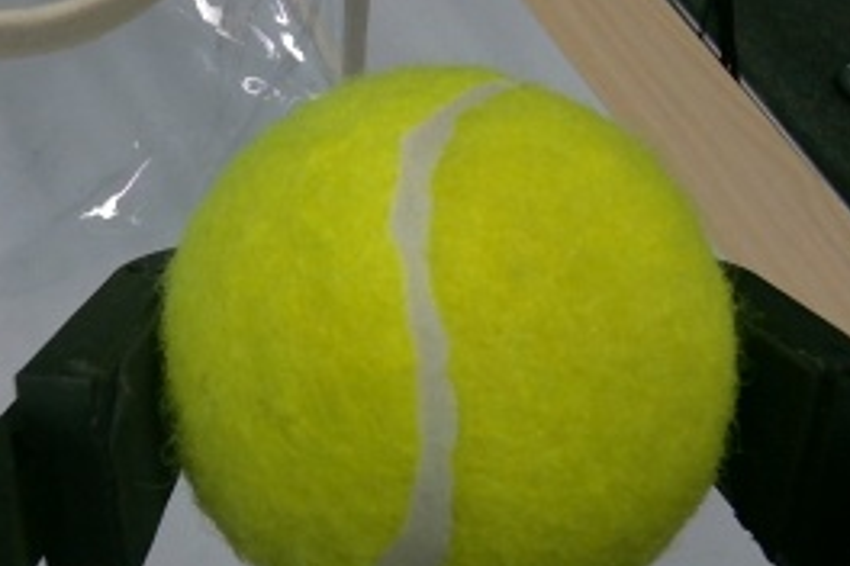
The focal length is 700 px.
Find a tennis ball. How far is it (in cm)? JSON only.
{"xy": [449, 336], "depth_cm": 5.9}
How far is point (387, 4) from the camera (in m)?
0.37
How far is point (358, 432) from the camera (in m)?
0.06
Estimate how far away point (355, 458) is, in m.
0.06
